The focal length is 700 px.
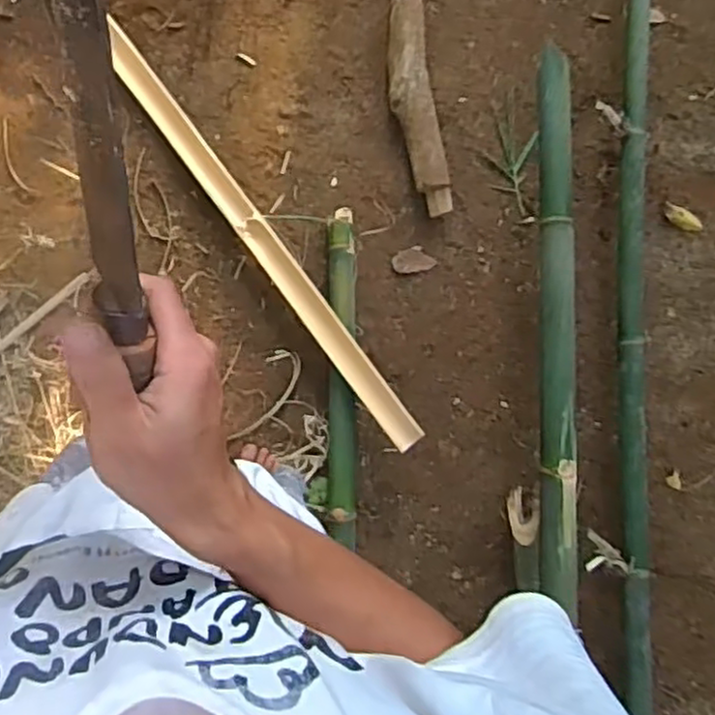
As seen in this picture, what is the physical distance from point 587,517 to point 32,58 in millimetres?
1605

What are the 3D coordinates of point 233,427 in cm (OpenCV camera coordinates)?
(-26.5, 14.7, 148.9)

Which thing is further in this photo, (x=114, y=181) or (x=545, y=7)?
(x=545, y=7)

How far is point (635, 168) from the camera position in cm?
148.1

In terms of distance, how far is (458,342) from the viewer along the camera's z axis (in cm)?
158.1

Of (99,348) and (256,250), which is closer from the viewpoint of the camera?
(99,348)

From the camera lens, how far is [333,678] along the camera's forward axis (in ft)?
1.038

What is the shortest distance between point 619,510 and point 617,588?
157 mm

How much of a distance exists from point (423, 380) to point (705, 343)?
684mm

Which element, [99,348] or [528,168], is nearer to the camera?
[99,348]

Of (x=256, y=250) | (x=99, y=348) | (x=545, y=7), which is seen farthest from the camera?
(x=545, y=7)

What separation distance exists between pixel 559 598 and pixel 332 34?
1262 millimetres

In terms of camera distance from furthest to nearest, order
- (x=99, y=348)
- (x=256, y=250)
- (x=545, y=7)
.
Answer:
(x=545, y=7) → (x=256, y=250) → (x=99, y=348)

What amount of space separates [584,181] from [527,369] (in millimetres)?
483

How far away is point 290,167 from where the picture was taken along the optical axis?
59.99 inches

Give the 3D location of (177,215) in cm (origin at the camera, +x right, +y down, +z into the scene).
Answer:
(-39.4, -31.2, 149.1)

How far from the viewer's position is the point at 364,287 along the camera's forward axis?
1535mm

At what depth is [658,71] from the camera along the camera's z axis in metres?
1.698

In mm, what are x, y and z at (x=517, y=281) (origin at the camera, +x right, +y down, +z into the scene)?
(353, -172, 1579)

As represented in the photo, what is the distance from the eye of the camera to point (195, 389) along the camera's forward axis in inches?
13.40

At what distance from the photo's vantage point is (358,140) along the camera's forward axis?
5.093 feet

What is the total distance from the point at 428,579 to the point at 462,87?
3.586 ft

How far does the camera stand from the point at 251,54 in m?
1.548
